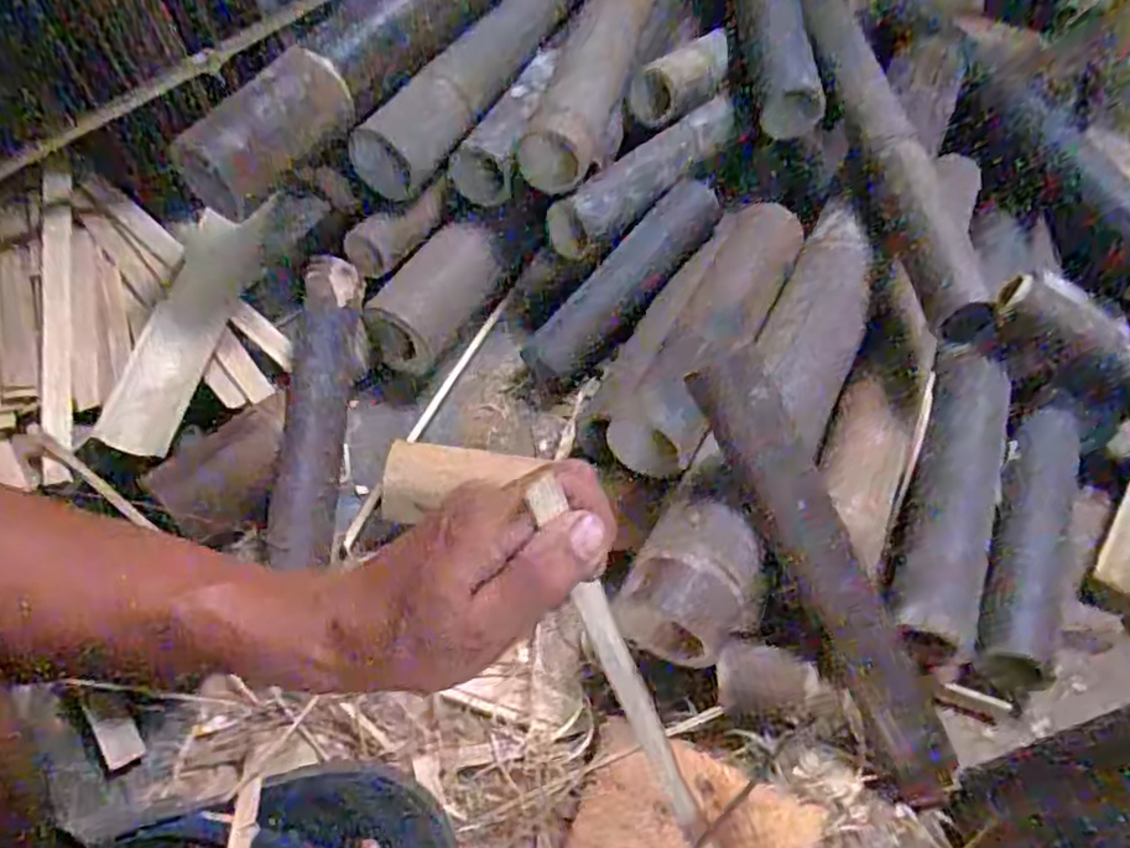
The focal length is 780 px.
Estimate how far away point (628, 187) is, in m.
0.762
